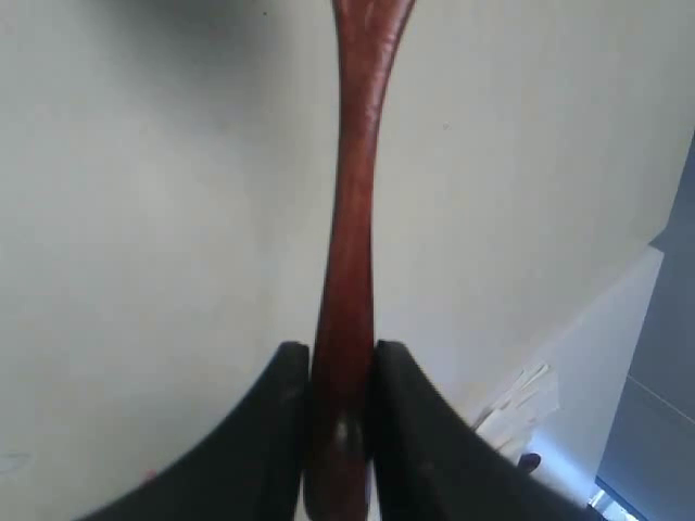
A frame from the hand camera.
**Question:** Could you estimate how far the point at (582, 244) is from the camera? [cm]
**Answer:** 52.1

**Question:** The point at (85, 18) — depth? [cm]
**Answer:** 18.3

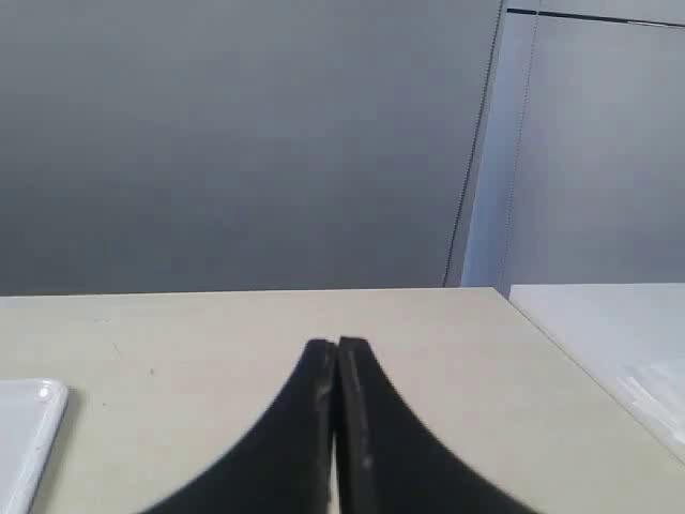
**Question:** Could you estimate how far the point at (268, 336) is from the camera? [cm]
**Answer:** 57.6

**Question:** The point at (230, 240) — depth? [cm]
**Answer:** 91.8

